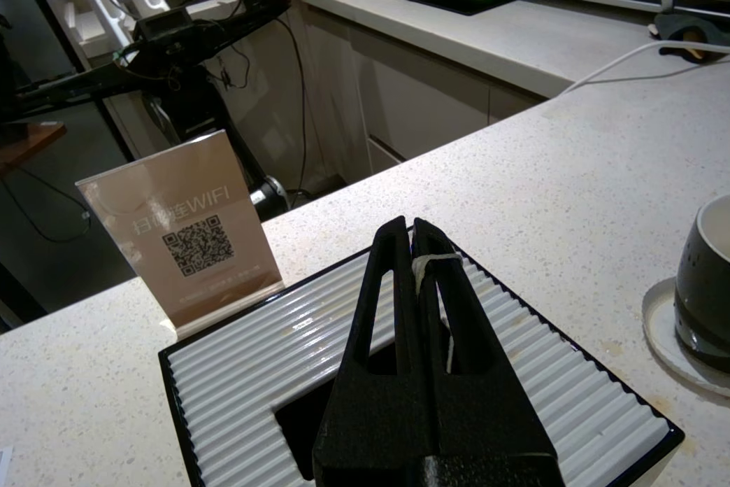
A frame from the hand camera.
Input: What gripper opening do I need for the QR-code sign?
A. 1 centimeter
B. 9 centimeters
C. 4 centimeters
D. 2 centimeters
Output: C.
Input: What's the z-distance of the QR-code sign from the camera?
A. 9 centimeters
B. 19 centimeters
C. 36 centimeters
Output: C.
